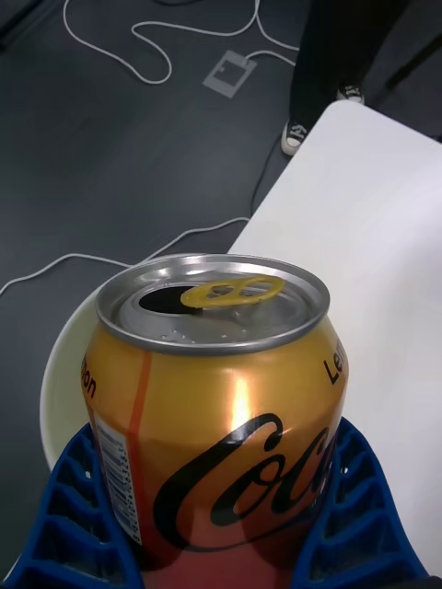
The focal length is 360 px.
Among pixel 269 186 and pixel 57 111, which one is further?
pixel 57 111

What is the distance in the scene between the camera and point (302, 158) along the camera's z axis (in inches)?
23.24

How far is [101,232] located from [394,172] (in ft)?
3.60

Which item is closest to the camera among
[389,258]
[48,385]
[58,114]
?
[48,385]

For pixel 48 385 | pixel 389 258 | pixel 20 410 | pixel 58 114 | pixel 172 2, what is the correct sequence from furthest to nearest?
pixel 172 2, pixel 58 114, pixel 20 410, pixel 389 258, pixel 48 385

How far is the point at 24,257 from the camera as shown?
1.38m

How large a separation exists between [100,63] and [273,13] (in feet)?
2.69

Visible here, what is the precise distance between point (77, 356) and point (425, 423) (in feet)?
1.46

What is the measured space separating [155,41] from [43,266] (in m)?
1.14

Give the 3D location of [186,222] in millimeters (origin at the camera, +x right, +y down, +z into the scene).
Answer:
(-127, -284, 1384)

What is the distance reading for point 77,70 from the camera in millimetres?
1612

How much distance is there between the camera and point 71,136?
151.7 cm

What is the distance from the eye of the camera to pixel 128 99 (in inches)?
61.15

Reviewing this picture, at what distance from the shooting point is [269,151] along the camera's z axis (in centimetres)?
144.3

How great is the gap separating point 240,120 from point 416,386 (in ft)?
4.35

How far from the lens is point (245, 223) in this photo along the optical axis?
1366mm

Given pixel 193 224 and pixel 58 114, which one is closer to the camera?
pixel 193 224

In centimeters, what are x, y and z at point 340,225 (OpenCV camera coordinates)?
(18.5, -11.0, 55.5)

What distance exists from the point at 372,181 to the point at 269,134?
39.63 inches

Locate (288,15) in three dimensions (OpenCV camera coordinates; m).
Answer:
(0.311, -1.273, 1.619)

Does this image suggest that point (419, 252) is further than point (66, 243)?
No

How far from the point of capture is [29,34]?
1.69 metres

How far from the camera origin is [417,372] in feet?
1.62
